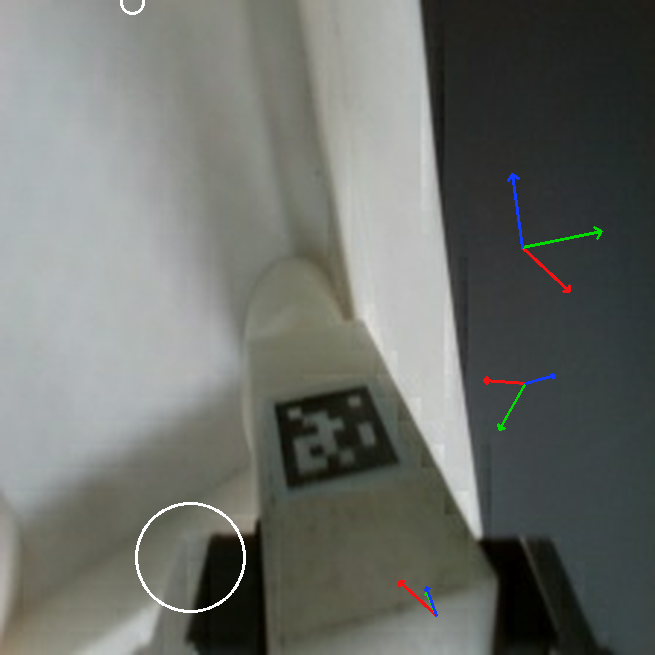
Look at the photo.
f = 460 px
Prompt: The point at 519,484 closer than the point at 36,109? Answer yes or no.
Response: No.

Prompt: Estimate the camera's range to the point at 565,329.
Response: 170 millimetres.

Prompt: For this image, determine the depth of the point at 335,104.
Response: 113 millimetres.

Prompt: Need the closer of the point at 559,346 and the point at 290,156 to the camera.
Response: The point at 290,156.

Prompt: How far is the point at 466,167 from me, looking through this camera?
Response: 152 millimetres.

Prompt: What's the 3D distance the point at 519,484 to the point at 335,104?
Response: 120 millimetres.

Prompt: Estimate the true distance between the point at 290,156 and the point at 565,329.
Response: 107 millimetres.

